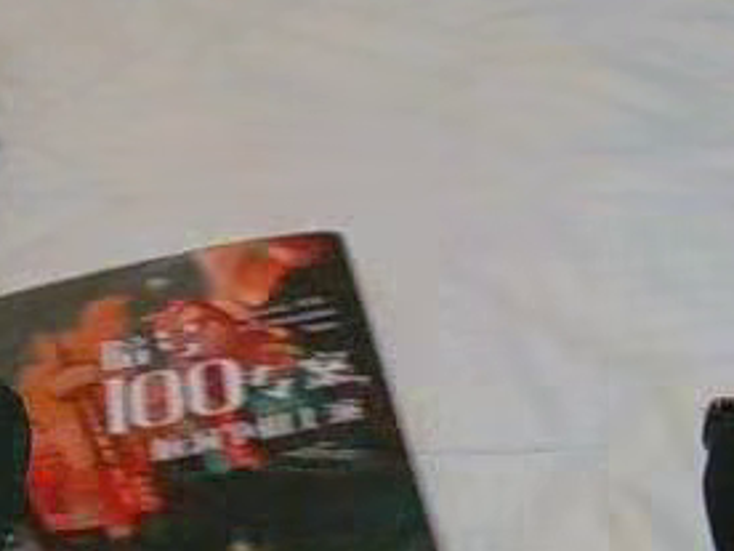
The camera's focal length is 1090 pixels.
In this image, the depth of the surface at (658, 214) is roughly 44.5 cm.
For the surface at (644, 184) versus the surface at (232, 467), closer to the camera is the surface at (232, 467).
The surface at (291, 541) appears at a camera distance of 30.3 cm.
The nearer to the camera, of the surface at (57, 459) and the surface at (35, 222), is the surface at (57, 459).
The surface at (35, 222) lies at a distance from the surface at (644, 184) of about 25.8 cm.
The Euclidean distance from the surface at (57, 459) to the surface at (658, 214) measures 25.5 cm.
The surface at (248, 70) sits 56.1 cm from the camera.
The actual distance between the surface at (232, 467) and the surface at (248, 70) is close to 28.7 cm.
